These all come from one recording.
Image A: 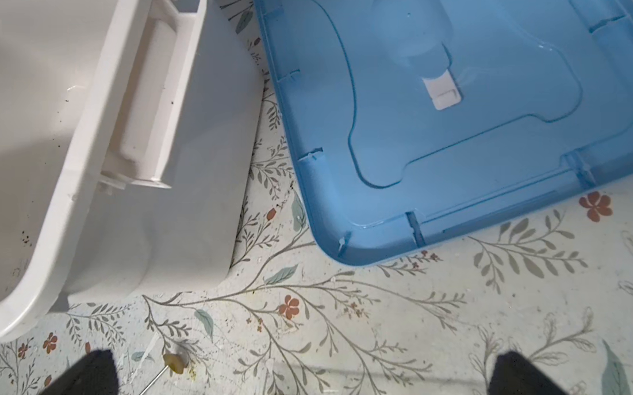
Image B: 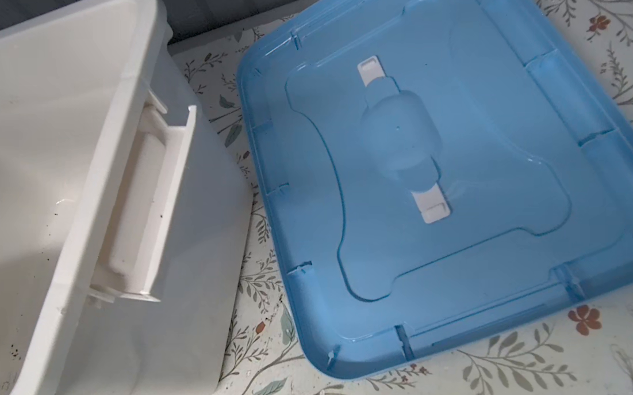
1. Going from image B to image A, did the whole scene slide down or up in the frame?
Up.
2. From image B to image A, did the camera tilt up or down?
Down.
